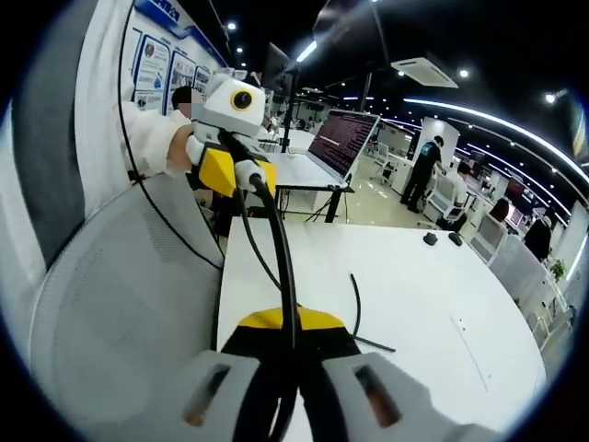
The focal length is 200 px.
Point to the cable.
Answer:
[281,267]

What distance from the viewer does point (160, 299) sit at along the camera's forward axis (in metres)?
0.219

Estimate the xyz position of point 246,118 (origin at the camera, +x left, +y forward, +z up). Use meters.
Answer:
(0.055, 0.193, 0.117)

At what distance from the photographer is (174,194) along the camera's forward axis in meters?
0.295

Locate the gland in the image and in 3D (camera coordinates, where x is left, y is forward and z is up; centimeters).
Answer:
(247,176), at (3.4, 13.5, 3.3)

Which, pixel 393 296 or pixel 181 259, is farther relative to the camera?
pixel 393 296

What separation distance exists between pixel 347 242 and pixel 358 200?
255.8 centimetres

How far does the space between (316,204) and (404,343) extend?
1.868m

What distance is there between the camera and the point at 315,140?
2.593ft

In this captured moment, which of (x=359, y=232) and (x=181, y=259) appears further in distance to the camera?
(x=359, y=232)

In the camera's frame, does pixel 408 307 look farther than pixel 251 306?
Yes

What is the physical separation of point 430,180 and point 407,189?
0.508 m

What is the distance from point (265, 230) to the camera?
0.563m

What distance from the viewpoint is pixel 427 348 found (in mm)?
282

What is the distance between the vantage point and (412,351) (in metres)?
0.280

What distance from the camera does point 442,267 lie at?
0.548 meters

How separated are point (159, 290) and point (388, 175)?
472.1 cm

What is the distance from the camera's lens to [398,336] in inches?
12.42

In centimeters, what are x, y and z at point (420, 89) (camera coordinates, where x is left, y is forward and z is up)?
(-303.5, 310.8, 319.3)
